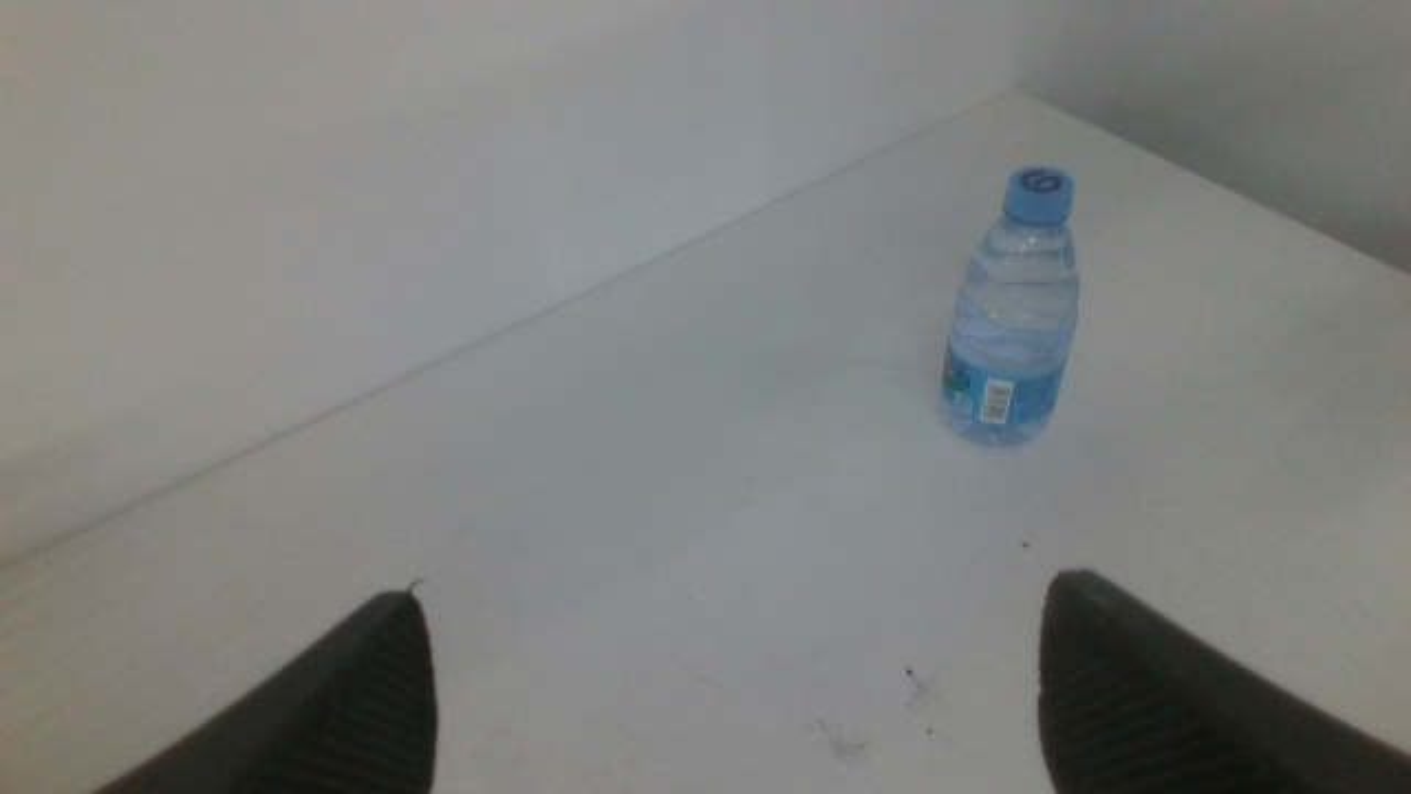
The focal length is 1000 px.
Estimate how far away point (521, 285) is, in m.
0.675
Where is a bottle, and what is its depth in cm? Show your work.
Location: (1017, 298)
Edges: (957, 293), (1076, 317)
Size in pixels = sqrt((1076 - 957)^2 + (317 - 293)^2) = 121 px
Real size: about 6.1 cm
Depth = focal length * real size / size in pixels = 1000 * 6.1 / 121 = 50.4 cm
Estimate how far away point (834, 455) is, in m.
0.582
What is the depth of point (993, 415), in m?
0.555
